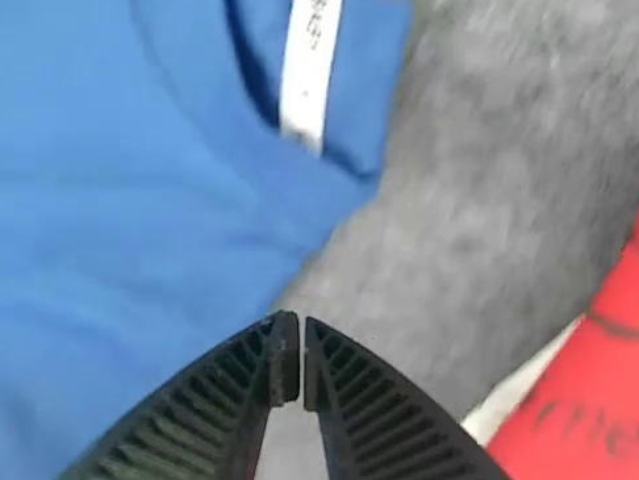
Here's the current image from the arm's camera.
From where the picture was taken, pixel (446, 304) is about 194 mm away.
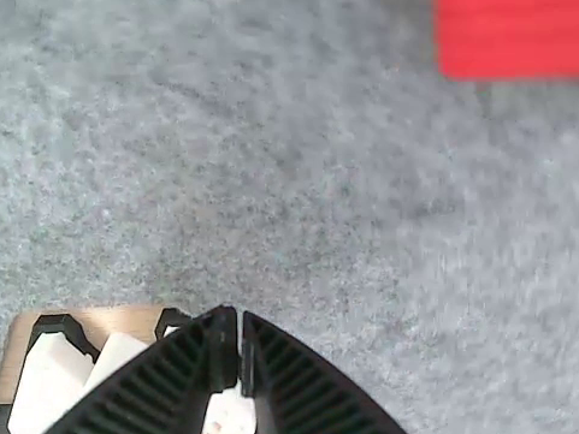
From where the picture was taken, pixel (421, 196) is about 196 mm away.
